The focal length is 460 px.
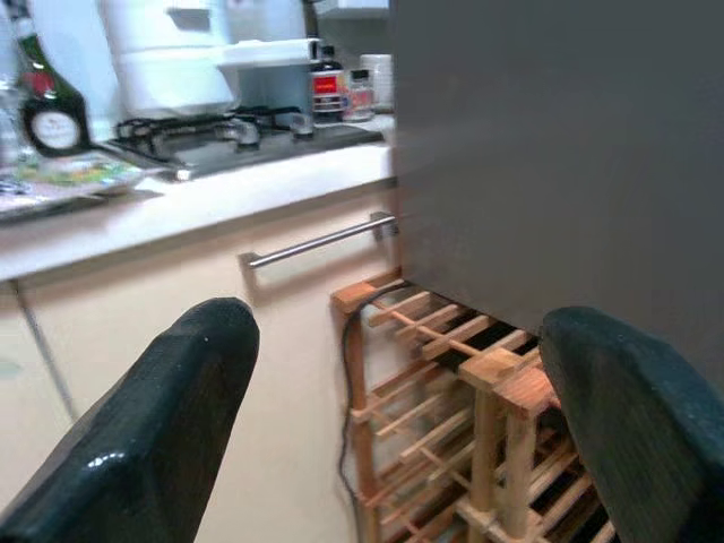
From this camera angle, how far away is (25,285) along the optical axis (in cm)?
38.1

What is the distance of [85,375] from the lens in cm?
43.7

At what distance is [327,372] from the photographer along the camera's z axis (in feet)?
2.081

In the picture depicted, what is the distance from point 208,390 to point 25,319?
16.22 inches

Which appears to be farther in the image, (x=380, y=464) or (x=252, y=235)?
(x=380, y=464)

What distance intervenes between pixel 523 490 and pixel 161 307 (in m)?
0.397

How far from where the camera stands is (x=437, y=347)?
502 mm

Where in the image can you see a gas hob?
(225, 130)

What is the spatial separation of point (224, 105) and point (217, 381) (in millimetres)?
841

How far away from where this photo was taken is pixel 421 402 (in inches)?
27.61

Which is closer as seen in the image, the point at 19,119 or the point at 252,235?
the point at 252,235

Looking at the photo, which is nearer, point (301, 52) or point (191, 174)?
point (191, 174)

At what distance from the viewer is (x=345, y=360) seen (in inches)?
24.13

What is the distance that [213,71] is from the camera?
799mm

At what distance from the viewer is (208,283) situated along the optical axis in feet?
1.572

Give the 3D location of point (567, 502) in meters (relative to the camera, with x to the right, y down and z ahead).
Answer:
(0.209, 0.241, 0.480)

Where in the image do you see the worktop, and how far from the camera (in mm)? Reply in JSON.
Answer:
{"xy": [171, 214], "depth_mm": 429}

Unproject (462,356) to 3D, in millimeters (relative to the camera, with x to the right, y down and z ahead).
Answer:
(102, 91, 495)

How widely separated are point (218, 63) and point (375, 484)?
740mm
